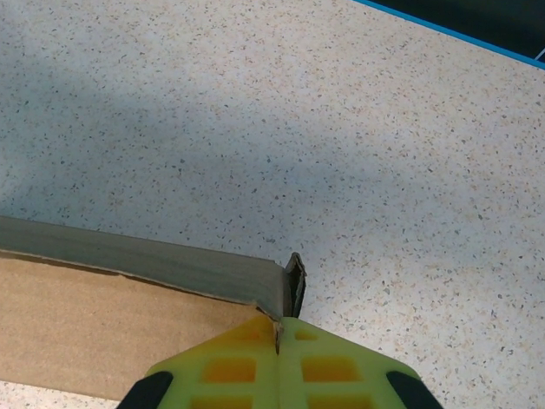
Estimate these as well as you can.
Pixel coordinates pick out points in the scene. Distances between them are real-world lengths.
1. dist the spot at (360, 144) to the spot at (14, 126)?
Somewhere around 32.7 cm.
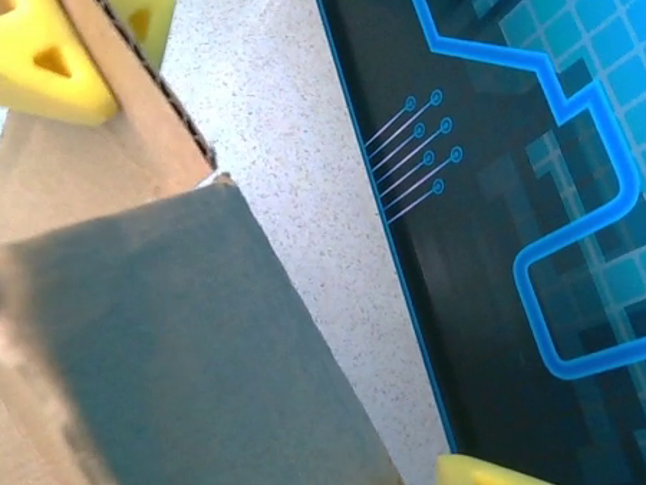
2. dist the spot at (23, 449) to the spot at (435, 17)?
Somewhere around 56.5 cm.
